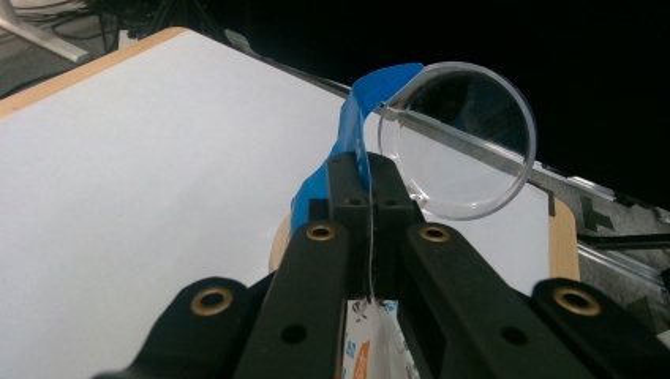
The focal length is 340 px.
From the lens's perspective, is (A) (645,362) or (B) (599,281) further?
(B) (599,281)

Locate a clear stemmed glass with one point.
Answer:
[459,142]

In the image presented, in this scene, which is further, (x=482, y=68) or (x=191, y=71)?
(x=191, y=71)

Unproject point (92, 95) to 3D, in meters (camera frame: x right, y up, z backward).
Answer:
(-0.246, 0.095, -0.345)

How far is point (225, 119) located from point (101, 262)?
0.602 feet

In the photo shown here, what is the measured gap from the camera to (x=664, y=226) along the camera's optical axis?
5.016 ft

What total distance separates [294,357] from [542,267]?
35.5cm

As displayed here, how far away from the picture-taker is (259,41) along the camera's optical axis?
141.8 centimetres

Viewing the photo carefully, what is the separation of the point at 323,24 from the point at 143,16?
94.7 centimetres

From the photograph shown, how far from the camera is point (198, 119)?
35.6 centimetres

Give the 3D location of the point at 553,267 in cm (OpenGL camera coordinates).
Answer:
(21.8, -7.8, -33.8)

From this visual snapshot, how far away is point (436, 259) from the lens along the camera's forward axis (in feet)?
0.226

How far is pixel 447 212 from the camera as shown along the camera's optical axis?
0.611 feet

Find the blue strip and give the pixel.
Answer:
[348, 149]

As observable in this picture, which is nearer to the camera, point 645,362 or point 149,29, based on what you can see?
point 645,362

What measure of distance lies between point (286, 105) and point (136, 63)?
0.179 metres

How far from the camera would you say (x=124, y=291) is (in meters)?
0.232

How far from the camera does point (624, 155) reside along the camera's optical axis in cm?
122.2

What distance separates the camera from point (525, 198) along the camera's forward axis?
38.9 centimetres
